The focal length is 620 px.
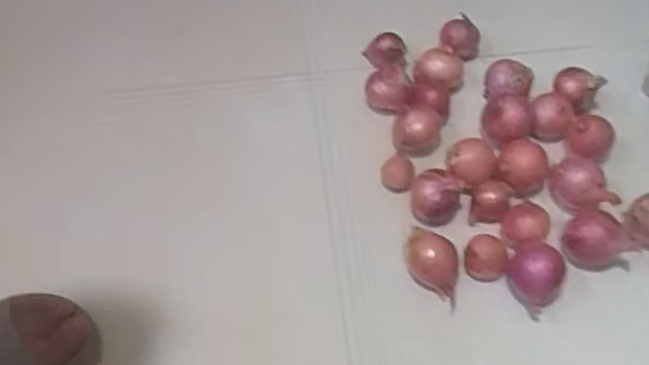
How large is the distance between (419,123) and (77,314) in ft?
1.309

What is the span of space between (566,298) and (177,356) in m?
0.383

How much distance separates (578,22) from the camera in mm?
1193

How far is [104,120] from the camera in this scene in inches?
25.85

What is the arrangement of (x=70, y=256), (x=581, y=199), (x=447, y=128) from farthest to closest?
(x=447, y=128), (x=581, y=199), (x=70, y=256)

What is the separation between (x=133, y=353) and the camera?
0.598m

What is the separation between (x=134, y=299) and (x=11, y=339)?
10.9cm

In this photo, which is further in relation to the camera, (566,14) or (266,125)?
(566,14)

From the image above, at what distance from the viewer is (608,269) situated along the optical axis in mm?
622

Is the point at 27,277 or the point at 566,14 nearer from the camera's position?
the point at 27,277

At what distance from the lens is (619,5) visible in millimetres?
1152

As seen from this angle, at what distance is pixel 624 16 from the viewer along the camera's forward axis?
1.159 meters

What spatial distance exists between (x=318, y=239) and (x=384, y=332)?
0.115 metres

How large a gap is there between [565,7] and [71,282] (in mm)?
1007

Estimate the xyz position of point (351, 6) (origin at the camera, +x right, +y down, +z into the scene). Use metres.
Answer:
(0.053, -0.347, 1.245)

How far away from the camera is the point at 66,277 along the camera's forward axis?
0.571 m

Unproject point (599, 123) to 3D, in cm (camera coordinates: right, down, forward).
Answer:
(29.8, -6.3, 68.4)

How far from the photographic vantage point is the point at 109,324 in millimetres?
596

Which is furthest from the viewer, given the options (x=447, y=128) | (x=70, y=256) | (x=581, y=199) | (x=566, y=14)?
(x=566, y=14)

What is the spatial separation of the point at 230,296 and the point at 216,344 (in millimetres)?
52

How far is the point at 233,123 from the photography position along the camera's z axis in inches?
25.11

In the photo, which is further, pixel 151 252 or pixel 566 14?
pixel 566 14

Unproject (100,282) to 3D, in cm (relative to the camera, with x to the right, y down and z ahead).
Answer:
(-20.8, 9.3, 57.5)
